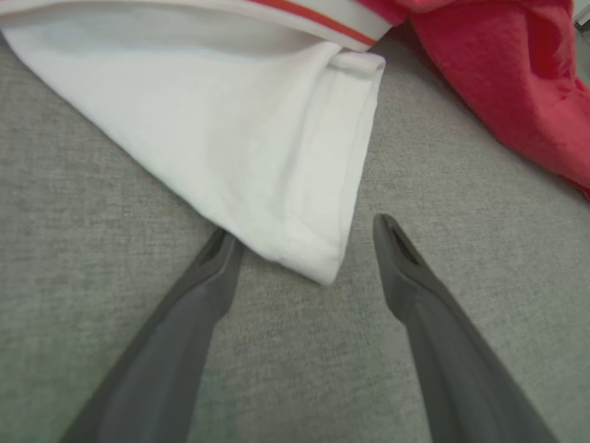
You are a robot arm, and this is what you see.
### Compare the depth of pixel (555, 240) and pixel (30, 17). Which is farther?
pixel (555, 240)

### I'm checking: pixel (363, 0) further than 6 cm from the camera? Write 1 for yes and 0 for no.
1

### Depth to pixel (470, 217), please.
14.5 cm

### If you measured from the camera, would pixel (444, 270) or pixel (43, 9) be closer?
pixel (43, 9)

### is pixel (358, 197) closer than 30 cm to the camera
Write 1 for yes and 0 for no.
1

